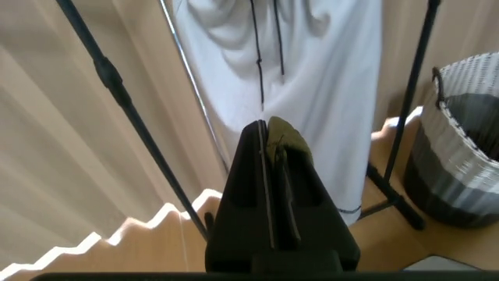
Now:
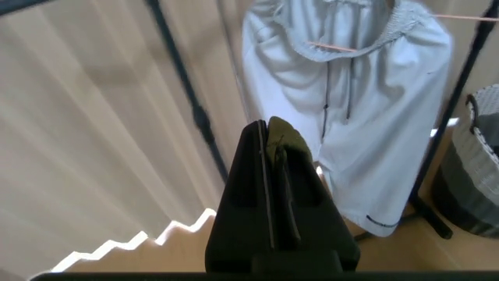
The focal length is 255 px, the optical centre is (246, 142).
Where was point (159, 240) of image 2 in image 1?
[113, 241]
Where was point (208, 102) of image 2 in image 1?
[150, 77]
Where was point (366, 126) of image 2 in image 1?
[302, 80]
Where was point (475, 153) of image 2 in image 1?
[442, 130]
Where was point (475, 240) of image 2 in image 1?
[449, 230]
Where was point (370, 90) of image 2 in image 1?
[299, 30]
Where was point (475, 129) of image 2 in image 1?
[441, 103]
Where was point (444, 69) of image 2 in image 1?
out of view
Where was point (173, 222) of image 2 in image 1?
[128, 218]
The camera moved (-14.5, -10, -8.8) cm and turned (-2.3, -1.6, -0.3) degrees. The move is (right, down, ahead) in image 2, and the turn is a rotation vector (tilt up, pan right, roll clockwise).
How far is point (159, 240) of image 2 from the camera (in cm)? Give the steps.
Same point in image 1: (113, 241)
Lens distortion: small
Without the rotation = (113, 241) rotated by (2.3, 1.6, 0.3) degrees = (123, 227)
Shift in x = 123 - 159 = -36 px
Pixels from centre = 123 - 246 = -123 px
Depth = (focal length * move right - pixels from centre * move ahead) / shift = (255 * (-14.5) - (-123) * (-8.8)) / (-36) = (-3697.5 - 1082.4) / (-36) = -4779.9 / (-36) = 132.8 cm
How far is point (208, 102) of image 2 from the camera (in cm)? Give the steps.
Same point in image 1: (150, 77)
Lens distortion: small
Without the rotation = (150, 77) rotated by (2.3, 1.6, 0.3) degrees = (157, 66)
Shift in x = 157 - 208 = -51 px
Pixels from centre = 157 - 246 = -89 px
Depth = (focal length * move right - pixels from centre * move ahead) / shift = (255 * (-14.5) - (-89) * (-8.8)) / (-51) = (-3697.5 - 783.2) / (-51) = -4480.7 / (-51) = 87.9 cm
